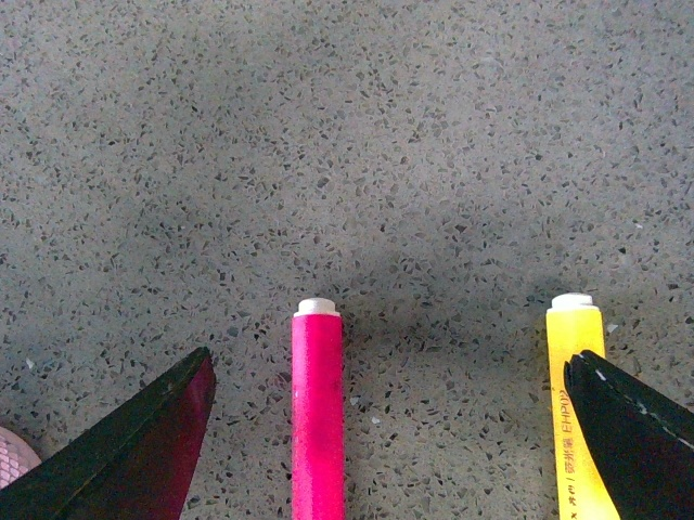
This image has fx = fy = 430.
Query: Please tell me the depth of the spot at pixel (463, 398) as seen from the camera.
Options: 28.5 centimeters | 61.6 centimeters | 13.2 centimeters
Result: 13.2 centimeters
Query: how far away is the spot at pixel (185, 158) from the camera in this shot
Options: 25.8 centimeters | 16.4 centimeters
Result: 16.4 centimeters
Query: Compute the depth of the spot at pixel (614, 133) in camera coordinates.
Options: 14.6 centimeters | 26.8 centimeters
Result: 14.6 centimeters
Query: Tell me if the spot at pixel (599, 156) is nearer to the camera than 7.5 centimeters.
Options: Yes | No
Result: No
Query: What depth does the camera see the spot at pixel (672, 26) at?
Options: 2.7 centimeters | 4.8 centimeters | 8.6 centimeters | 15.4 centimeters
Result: 15.4 centimeters
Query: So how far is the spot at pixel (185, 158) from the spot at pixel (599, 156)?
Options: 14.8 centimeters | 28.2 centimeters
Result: 14.8 centimeters
